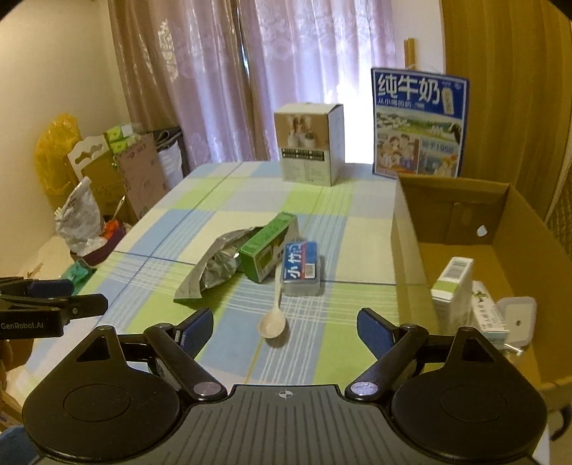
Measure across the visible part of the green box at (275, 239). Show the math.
True size ~ 12.4 cm
Edge pixels: (243, 272), (297, 218)
Apparent size = sqrt((297 - 243)**2 + (272 - 218)**2) = 76 px
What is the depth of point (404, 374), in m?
0.065
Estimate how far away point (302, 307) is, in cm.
36.8
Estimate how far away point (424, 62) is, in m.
0.642
